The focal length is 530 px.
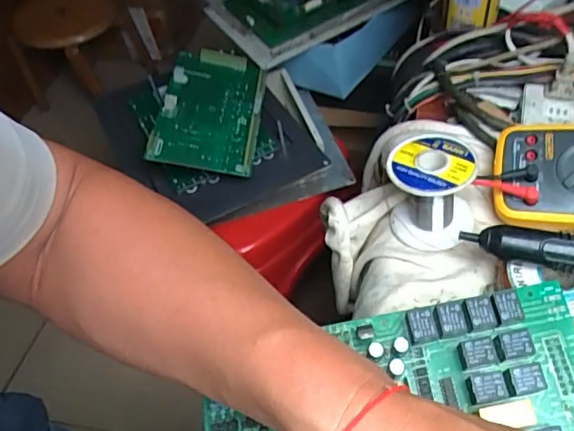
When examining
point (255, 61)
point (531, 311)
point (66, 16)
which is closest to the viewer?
point (531, 311)

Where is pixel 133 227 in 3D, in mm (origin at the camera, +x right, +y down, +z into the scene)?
(-78, 6, 286)

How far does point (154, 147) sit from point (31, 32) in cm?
98.8

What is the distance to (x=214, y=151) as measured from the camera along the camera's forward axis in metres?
0.639

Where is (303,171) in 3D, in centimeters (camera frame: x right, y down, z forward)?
(2.3, -5.7, 68.7)

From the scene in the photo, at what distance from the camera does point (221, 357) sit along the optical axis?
251 millimetres

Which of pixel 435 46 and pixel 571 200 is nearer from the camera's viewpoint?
pixel 571 200

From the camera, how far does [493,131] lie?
45.2 centimetres

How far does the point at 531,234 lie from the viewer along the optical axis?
333 millimetres

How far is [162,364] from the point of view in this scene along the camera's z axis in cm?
28.1

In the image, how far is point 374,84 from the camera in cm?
84.2

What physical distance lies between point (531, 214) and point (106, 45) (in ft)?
4.869

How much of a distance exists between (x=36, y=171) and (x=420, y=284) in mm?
254

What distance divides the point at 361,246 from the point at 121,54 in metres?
1.372

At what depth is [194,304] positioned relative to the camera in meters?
0.265

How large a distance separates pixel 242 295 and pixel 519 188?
0.769 feet

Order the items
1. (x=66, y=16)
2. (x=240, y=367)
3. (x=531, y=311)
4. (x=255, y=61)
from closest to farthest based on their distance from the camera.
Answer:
(x=240, y=367) → (x=531, y=311) → (x=255, y=61) → (x=66, y=16)

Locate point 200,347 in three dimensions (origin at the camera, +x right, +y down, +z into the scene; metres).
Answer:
(-0.040, 0.062, 0.260)

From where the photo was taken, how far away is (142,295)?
278 millimetres

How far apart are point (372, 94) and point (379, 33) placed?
0.316ft

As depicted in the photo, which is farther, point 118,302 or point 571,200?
point 571,200

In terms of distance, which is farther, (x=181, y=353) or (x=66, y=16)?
(x=66, y=16)

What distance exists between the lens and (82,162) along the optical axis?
0.312 m
